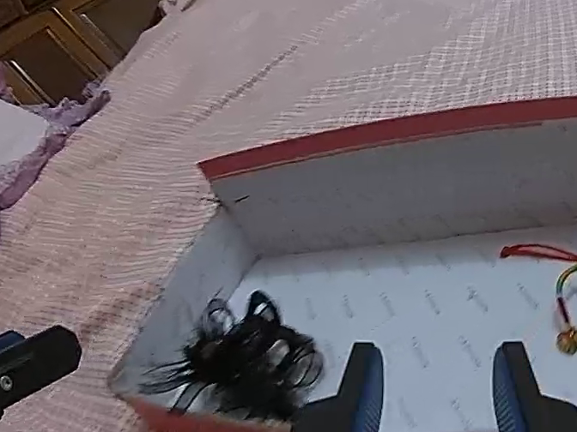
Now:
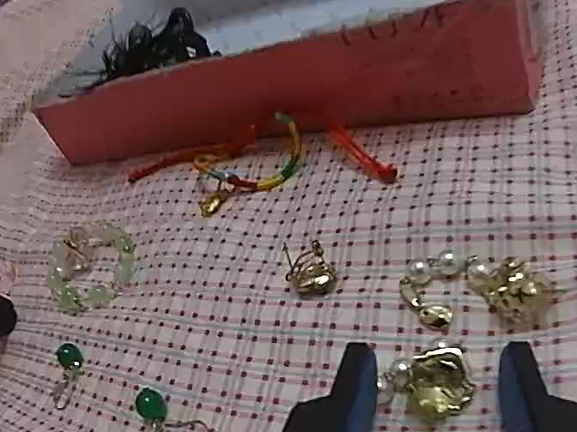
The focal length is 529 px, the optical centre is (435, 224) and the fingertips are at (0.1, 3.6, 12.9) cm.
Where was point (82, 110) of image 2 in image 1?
[172, 416]
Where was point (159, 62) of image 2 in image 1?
[249, 368]
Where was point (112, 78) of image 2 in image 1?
[201, 392]
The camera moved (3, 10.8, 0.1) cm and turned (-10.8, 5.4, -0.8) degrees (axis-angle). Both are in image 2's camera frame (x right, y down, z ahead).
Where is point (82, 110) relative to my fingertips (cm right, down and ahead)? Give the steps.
In image 1: (172, 416)
Lens distortion: too large to triangulate
Depth ≈ 22.1 cm
Right of the camera ≈ -18.0 cm
Down from the camera ≈ -5.9 cm
From the fingertips = (right, down, depth) − fingertips = (-18.0, -5.9, 22.1) − (0.1, 3.6, 12.9) = (-18.1, -9.5, 9.2) cm
Between the fingers? no
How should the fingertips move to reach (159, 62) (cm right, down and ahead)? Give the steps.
In image 1: (249, 368)
Lens distortion: too large to triangulate
Depth ≈ 23.9 cm
Right of the camera ≈ -14.4 cm
Down from the camera ≈ -8.5 cm
From the fingertips = (right, down, depth) − fingertips = (-14.4, -8.5, 23.9) − (0.1, 3.6, 12.9) = (-14.5, -12.1, 11.0) cm
Between the fingers? no
